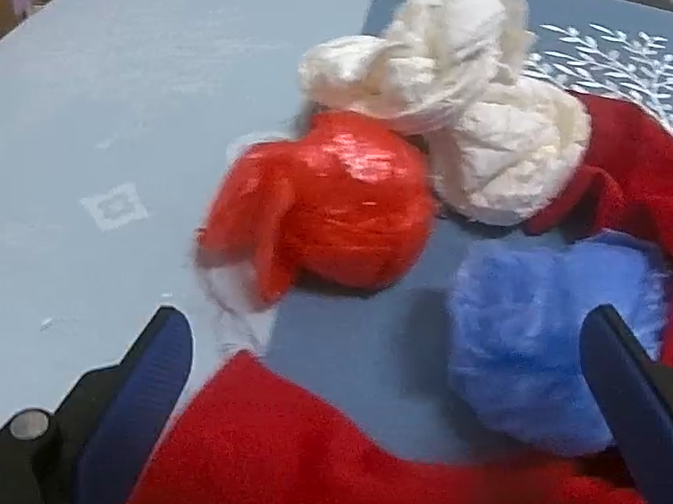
(1) Not the length, the width: how wide is the red plastic bag?
Solution: around 6.0 cm
